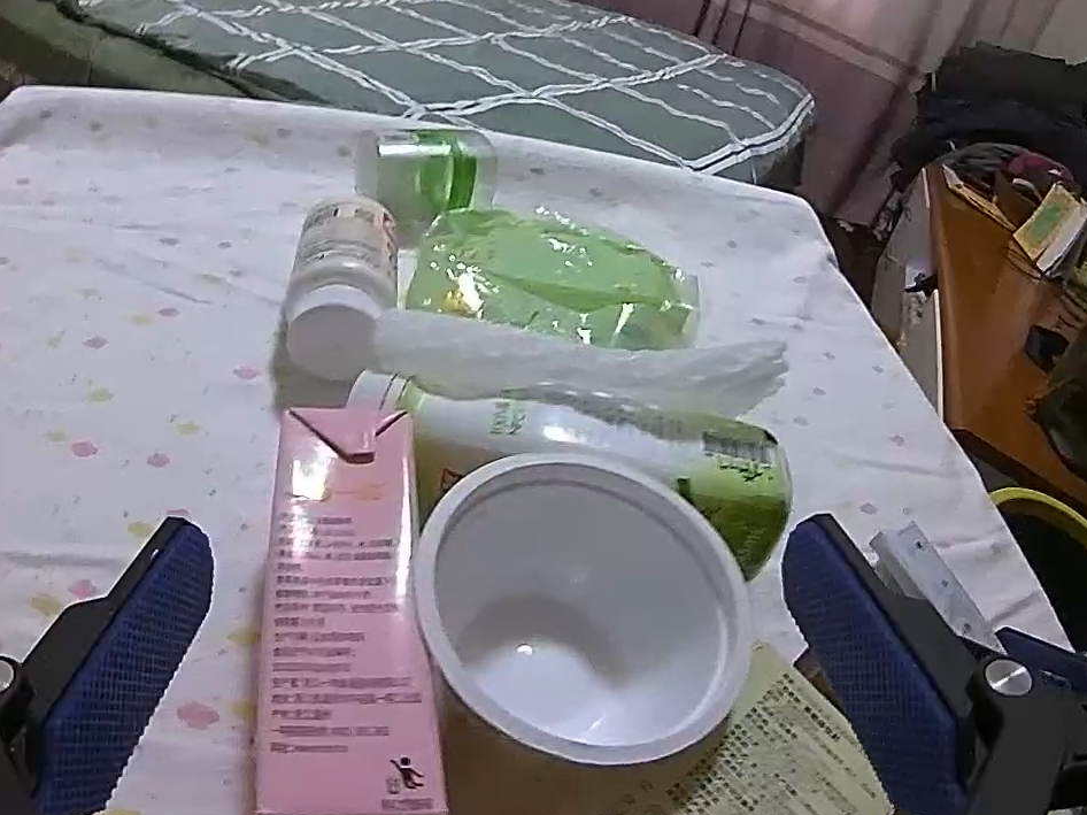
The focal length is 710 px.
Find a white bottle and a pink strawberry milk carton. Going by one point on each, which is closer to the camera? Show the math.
White bottle: at (345, 275), depth ≈ 28.2 cm
Pink strawberry milk carton: at (345, 742), depth ≈ 13.3 cm
Depths: 13.3 < 28.2
Closer: pink strawberry milk carton
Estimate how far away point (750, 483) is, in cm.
21.7
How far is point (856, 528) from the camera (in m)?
0.292
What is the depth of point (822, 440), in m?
0.340
